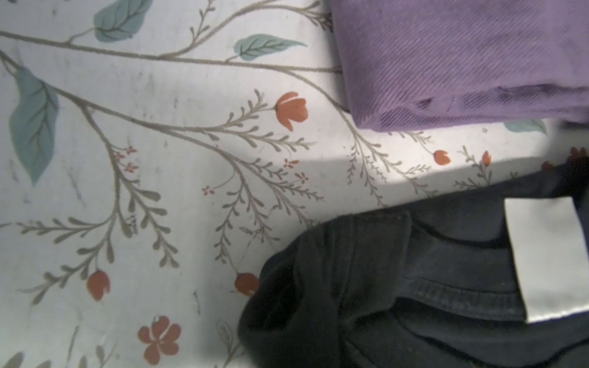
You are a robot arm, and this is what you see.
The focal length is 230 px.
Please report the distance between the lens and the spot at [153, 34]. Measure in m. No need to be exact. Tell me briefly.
The spot at [153, 34] is at a depth of 0.10 m.
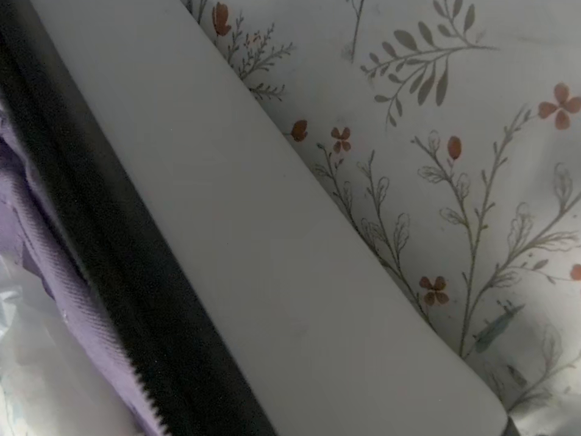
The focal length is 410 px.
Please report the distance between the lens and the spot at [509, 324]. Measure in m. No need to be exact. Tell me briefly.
The spot at [509, 324] is at a depth of 0.15 m.
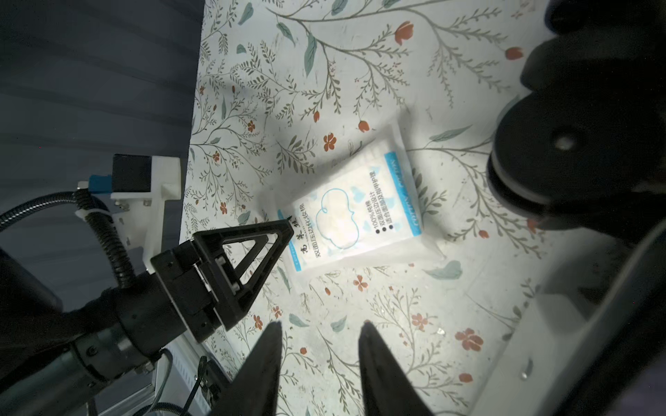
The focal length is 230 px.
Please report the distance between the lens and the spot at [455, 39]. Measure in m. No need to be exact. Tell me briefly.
The spot at [455, 39] is at a depth of 0.17 m.
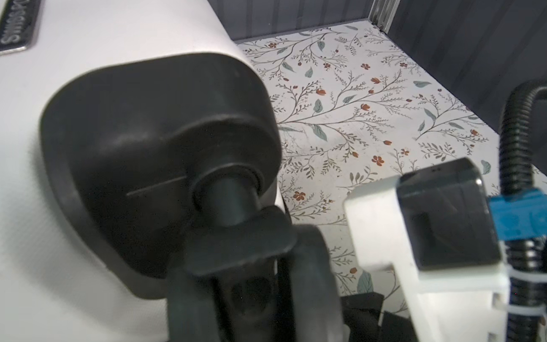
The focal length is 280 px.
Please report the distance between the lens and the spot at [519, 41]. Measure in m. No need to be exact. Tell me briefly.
The spot at [519, 41] is at a depth of 0.47 m.
